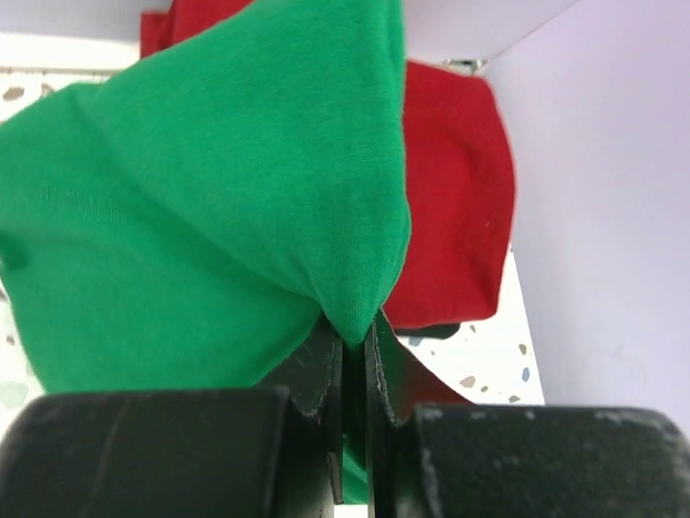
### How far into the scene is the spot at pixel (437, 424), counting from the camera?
~3.2 centimeters.

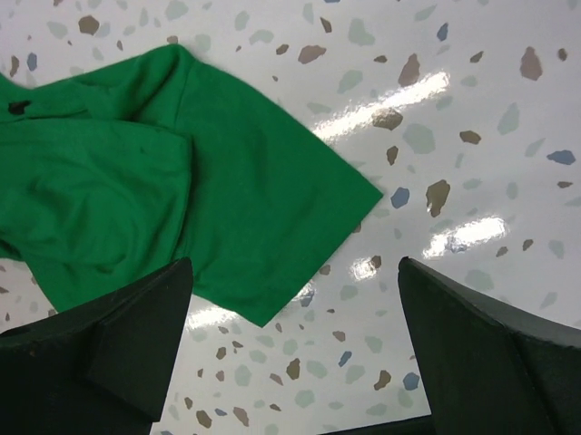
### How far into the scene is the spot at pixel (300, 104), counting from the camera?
~26.8 centimeters.

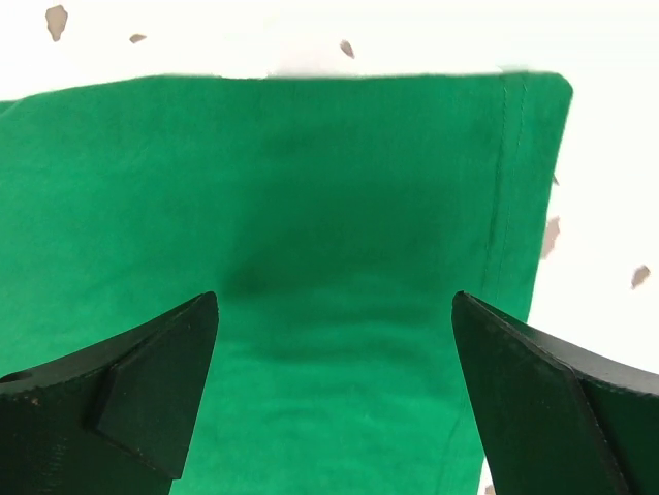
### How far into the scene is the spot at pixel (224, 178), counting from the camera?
~14.3 centimeters.

